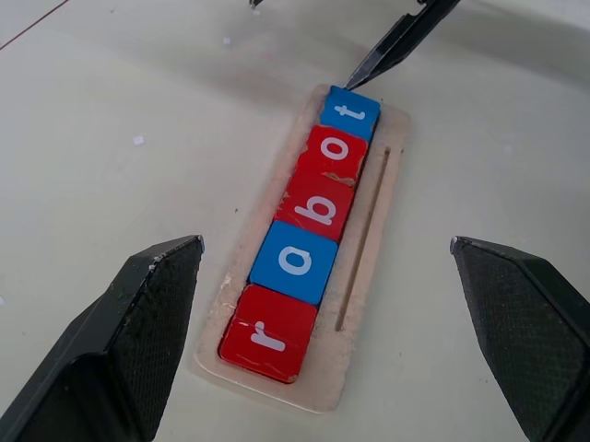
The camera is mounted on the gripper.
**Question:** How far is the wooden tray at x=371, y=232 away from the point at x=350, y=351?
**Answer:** 5.7 cm

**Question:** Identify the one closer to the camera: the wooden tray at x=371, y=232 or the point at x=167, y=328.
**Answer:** the point at x=167, y=328

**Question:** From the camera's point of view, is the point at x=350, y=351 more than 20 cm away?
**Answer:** nope

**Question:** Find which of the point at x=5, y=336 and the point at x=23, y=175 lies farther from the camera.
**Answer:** the point at x=23, y=175

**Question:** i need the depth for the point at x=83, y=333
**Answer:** 6.0 cm

